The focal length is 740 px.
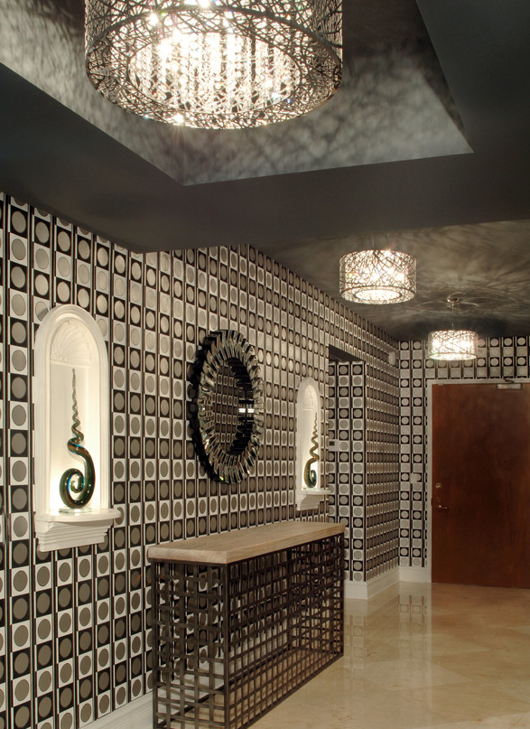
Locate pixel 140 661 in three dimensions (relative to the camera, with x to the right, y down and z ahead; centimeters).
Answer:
(-66, 158, 389)

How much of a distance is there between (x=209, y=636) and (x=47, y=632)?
2.85ft

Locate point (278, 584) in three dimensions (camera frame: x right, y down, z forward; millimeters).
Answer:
(88, 1433, 4756)

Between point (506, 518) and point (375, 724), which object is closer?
point (375, 724)

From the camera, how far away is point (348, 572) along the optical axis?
759 cm

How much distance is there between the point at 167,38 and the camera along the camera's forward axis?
5.61 feet

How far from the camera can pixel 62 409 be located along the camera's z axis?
3.52m

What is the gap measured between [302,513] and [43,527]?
319cm

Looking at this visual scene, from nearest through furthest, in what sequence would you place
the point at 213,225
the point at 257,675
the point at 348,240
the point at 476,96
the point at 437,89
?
the point at 476,96 → the point at 437,89 → the point at 213,225 → the point at 257,675 → the point at 348,240

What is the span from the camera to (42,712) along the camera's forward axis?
3218 mm

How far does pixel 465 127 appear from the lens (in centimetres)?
246

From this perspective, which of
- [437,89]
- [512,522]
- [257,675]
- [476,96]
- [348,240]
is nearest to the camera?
[476,96]

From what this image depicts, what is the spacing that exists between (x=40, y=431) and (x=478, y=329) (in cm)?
610

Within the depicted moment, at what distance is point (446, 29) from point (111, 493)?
2697 millimetres

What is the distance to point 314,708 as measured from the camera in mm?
4278

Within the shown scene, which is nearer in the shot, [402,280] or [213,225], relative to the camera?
[213,225]

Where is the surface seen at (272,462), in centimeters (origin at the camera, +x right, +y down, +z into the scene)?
(5, 74, 548)

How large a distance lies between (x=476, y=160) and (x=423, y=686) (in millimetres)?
3463

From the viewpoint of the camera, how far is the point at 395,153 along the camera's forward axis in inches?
109

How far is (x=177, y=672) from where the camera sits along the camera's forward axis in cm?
407

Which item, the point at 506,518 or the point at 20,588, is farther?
the point at 506,518

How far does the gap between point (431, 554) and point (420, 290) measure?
12.1 ft

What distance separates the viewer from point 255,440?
5.04 m
